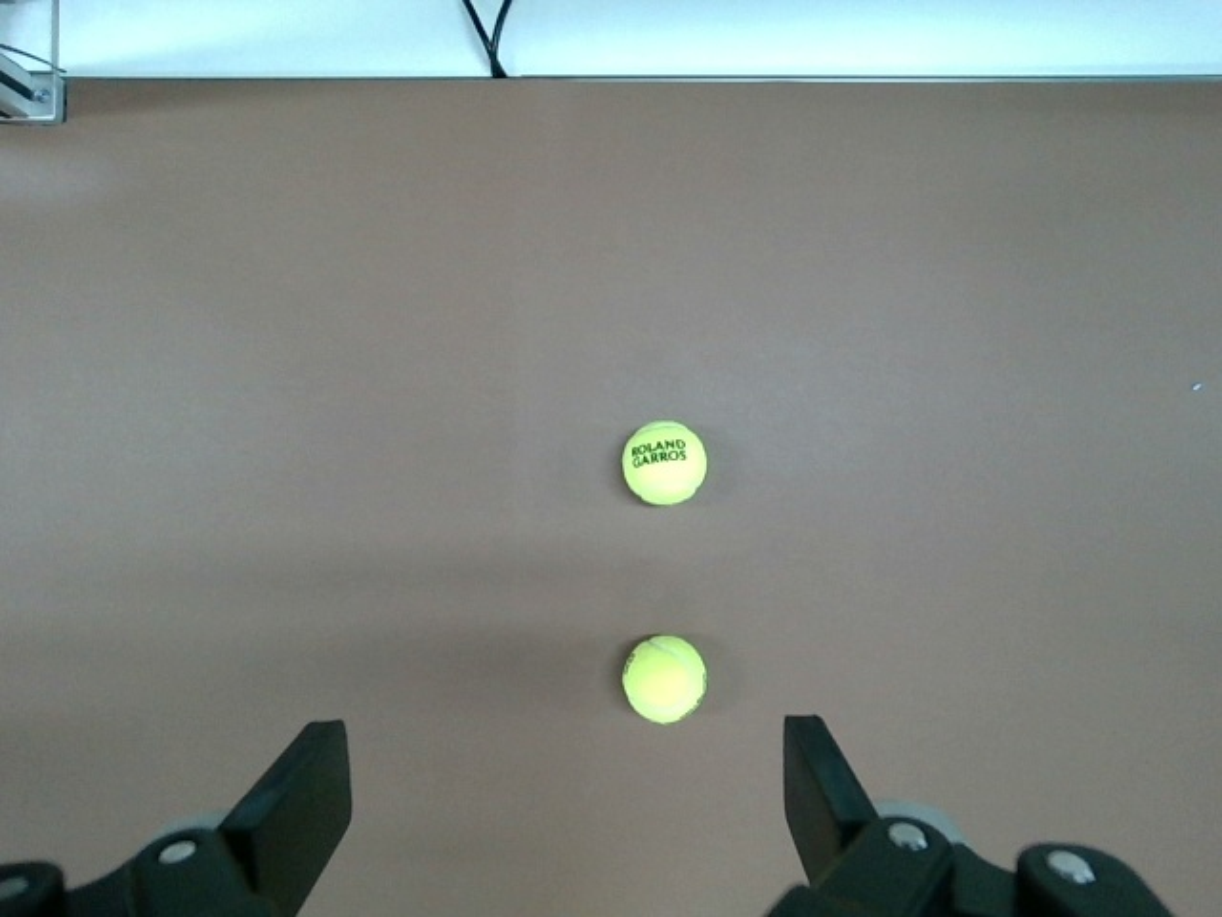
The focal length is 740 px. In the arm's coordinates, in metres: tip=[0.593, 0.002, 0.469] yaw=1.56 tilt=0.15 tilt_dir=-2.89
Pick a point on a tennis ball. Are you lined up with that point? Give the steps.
Tennis ball: at (663, 453)
Going straight down, the gripper lands at: (619, 546)
Gap right in the image ≈ 0.036 m
Gap up in the image ≈ 0.077 m
Image right, in the arm's axes = (cos(yaw), sin(yaw)) = (cos(1.56), sin(1.56)) = (0.011, 1.000)
Image up, in the arm's axes = (-sin(yaw), cos(yaw)) = (-1.000, 0.011)
Move = gap right * image right + gap up * image up = 0.036 * (0.011, 1.000) + 0.077 * (-1.000, 0.011) = (-0.077, 0.037) m
New position = tip + move = (0.593, 0.002) + (-0.077, 0.037) = (0.516, 0.039) m
Length of the move = sqrt((-0.077)^2 + 0.037^2) = 0.085 m
Lined up (within 0.02 m)? 0.085 >= 0.02, so no
